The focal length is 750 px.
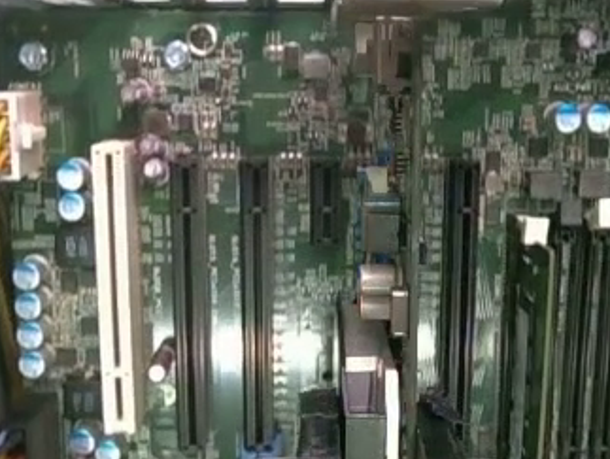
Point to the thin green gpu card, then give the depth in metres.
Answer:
(371, 422), 0.127 metres

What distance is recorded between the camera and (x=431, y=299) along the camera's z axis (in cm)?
22.9

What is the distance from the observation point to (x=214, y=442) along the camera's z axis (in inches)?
9.47

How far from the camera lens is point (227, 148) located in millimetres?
223

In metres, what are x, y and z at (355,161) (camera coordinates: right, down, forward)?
(0.016, -0.021, 0.223)

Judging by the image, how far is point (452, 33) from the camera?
214 mm

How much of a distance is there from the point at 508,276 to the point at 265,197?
79 mm

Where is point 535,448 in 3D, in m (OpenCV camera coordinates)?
(0.073, 0.069, 0.236)

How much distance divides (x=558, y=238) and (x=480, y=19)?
0.224ft

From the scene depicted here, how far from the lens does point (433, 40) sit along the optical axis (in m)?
0.215

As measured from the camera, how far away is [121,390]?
0.749 feet

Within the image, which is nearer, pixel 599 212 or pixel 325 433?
pixel 325 433

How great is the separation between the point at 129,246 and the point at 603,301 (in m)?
0.145

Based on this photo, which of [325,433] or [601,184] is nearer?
[325,433]

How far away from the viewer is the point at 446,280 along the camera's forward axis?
0.746ft

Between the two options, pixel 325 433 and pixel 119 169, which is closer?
pixel 325 433

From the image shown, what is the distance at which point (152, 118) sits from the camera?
0.220 metres
